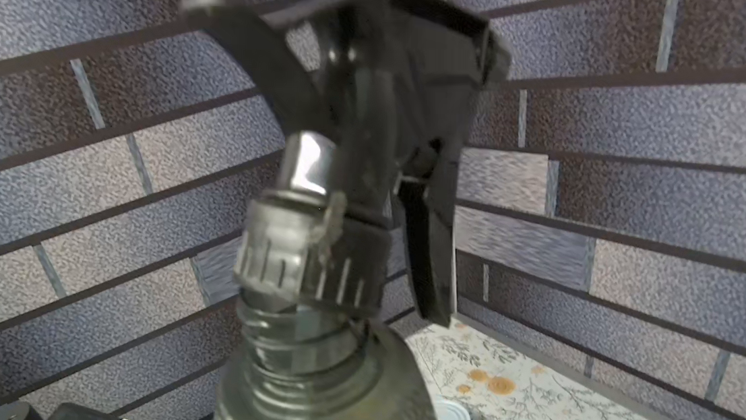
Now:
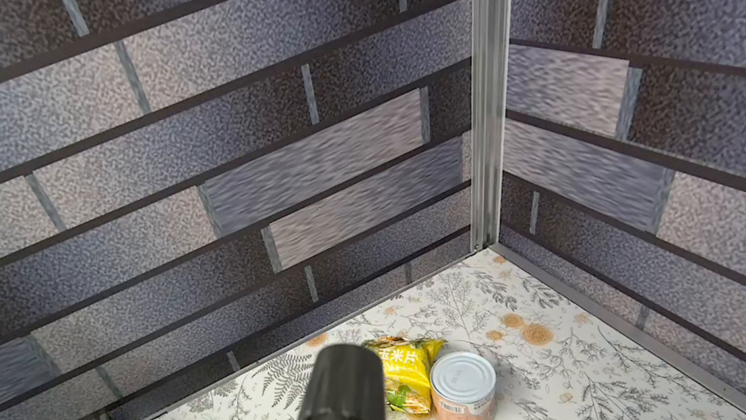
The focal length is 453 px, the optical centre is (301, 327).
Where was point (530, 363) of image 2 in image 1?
[498, 410]
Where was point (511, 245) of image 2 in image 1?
[468, 313]
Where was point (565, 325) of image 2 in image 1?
[524, 376]
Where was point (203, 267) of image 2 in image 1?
[192, 333]
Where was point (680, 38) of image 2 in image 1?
[583, 137]
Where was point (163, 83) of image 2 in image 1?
[165, 169]
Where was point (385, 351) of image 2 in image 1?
hidden
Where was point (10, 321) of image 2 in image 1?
out of view
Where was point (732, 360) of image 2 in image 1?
[667, 395]
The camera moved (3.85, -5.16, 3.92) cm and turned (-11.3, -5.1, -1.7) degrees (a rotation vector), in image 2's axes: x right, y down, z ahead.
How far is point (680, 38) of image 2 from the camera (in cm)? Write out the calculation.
Match in image 1: (583, 137)
Lens distortion: small, but non-square pixels can throw off triangulation
Depth ≈ 45.5 cm
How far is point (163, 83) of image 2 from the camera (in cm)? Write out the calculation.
Match in image 1: (165, 169)
Lens distortion: small, but non-square pixels can throw off triangulation
Depth ≈ 52.1 cm
